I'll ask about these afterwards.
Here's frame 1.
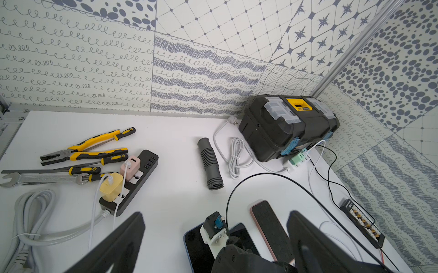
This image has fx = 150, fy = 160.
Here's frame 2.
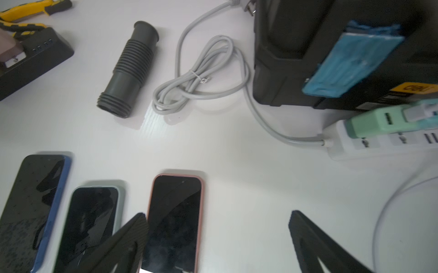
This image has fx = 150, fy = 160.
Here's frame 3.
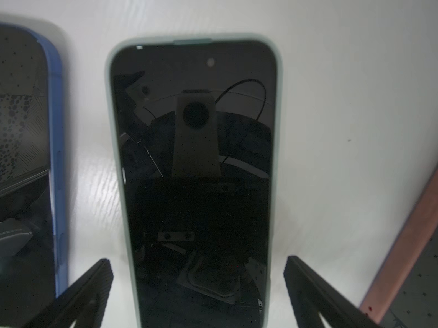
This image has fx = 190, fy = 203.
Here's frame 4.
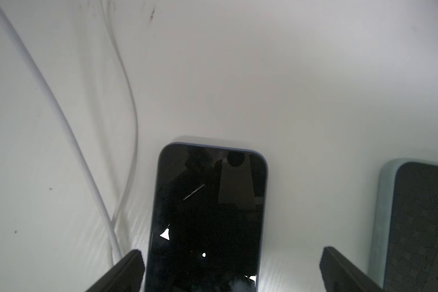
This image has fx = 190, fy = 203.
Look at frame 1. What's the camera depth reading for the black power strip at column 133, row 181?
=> It's 37.6 cm away.
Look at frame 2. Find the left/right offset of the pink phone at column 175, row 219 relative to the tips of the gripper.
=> 5.7 cm to the left.
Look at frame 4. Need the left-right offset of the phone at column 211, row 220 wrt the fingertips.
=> Maybe 1.3 cm to the left.
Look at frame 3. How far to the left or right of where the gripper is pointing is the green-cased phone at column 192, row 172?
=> Something like 0.3 cm to the left.
